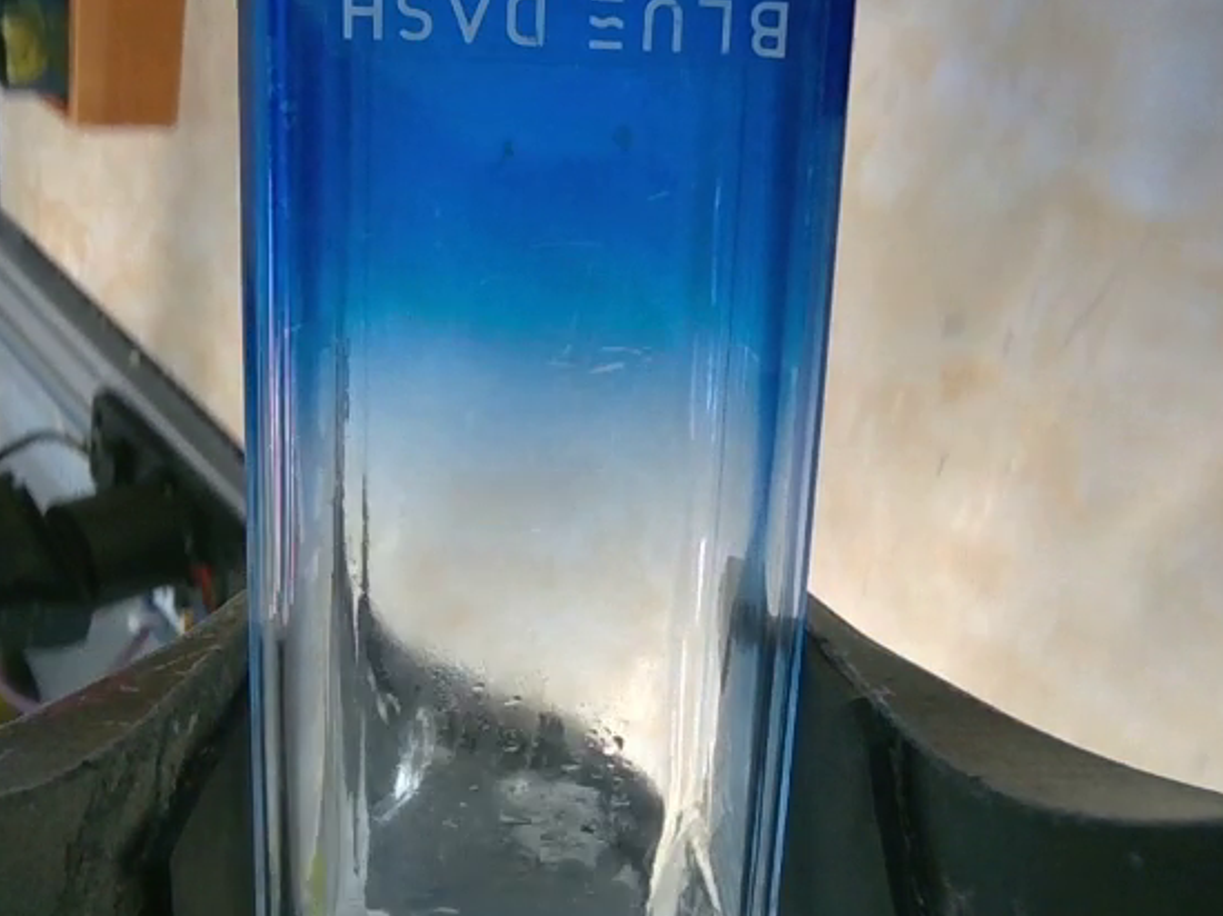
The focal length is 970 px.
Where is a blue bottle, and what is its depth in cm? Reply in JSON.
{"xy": [548, 70], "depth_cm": 8.9}
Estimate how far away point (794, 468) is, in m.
0.101
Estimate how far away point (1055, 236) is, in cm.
22.0
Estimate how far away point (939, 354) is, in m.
0.244
